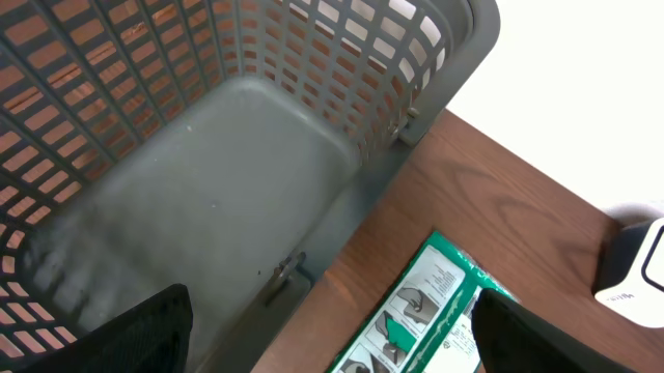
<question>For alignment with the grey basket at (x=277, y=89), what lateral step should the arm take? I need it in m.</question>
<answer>Left 0.09 m</answer>
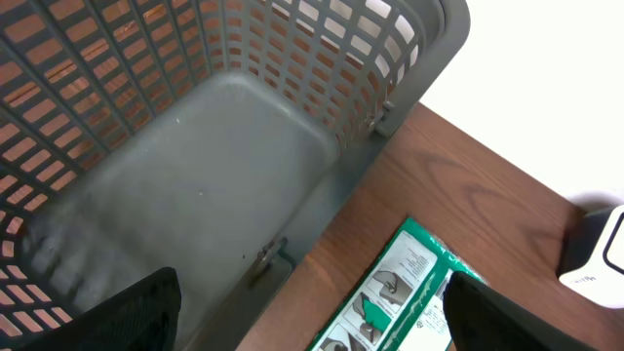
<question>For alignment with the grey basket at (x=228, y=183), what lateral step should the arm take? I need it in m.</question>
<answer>Left 0.12 m</answer>
